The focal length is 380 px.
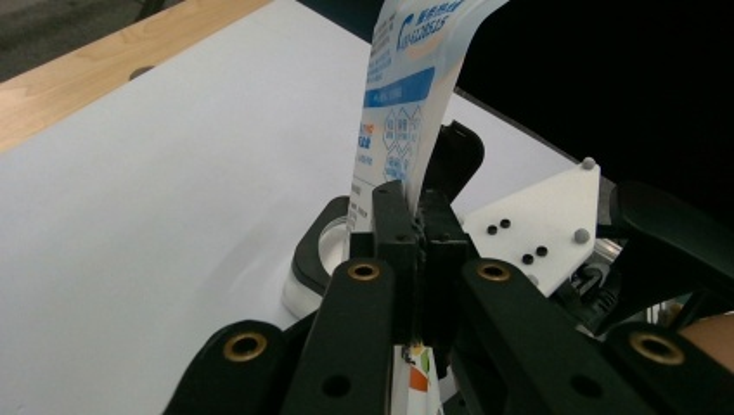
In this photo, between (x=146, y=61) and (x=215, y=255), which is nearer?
(x=215, y=255)

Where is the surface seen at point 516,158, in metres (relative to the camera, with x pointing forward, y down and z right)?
(0.490, -0.065, 0.195)

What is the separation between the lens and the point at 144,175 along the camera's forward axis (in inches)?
12.86

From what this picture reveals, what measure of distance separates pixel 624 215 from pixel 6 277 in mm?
558

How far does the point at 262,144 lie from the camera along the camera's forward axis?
0.383 m

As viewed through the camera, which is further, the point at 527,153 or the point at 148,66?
the point at 527,153

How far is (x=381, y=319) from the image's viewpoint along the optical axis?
0.204 feet

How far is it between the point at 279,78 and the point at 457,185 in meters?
0.290

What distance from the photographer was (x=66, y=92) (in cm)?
37.2

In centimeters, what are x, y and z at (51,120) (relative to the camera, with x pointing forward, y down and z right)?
(35.2, -8.3, -29.8)

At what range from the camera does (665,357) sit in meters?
0.057

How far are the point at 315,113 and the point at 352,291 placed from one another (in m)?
0.384

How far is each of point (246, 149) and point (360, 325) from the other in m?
0.344

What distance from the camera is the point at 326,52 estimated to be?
0.496 metres

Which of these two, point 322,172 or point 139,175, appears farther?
point 322,172

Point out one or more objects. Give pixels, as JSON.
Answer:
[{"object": "pouch", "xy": [407, 95]}]

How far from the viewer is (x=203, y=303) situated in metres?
0.284

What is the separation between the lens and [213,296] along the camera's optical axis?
28.9 cm
